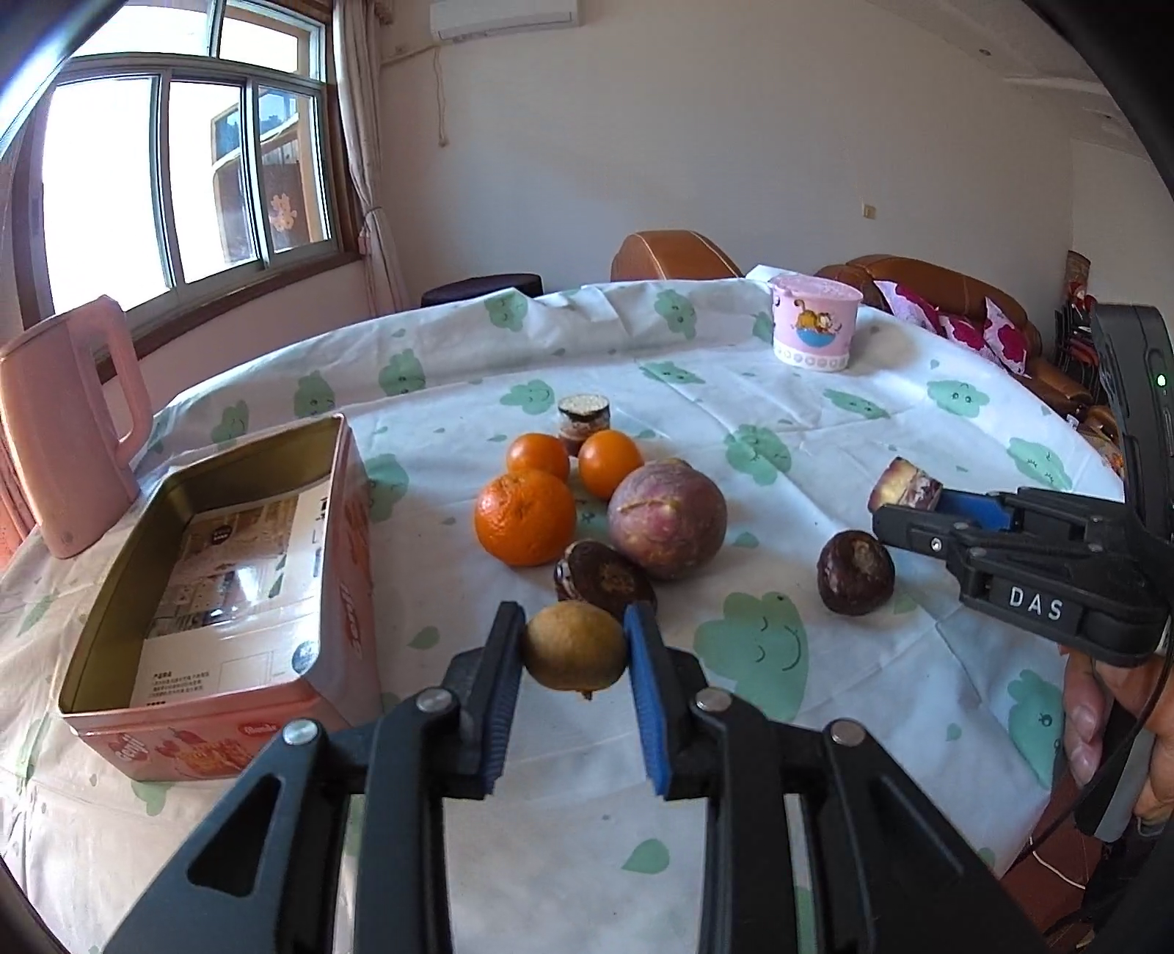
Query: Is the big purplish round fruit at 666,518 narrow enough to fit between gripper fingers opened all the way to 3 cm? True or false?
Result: False
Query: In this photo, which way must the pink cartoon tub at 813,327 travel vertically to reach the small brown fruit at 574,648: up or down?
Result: down
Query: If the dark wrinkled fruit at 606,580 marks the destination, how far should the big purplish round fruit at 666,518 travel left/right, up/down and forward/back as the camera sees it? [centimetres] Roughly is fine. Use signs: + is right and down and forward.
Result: [-2, +2, +0]
